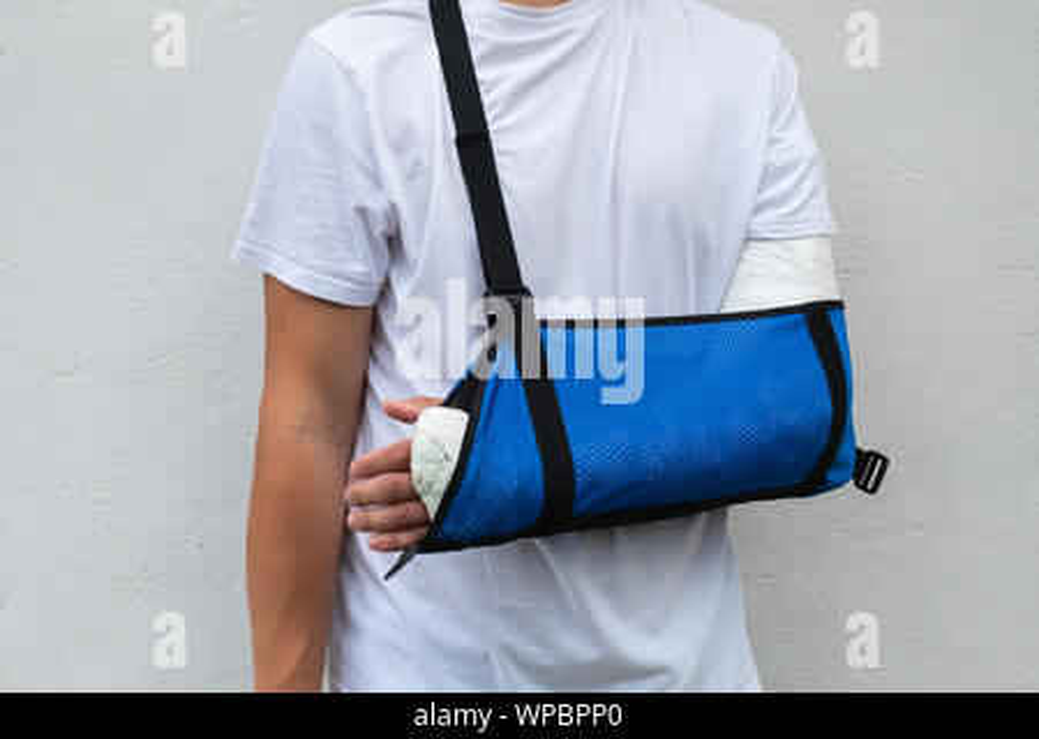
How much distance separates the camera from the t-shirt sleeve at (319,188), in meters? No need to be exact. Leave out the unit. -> 1.5
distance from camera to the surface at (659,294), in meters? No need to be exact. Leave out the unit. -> 1.5
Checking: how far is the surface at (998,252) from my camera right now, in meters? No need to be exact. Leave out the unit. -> 2.0
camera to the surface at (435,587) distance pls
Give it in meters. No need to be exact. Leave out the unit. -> 1.5
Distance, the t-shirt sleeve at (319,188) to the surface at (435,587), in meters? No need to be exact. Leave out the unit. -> 0.4
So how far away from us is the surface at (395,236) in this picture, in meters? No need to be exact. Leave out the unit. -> 1.5
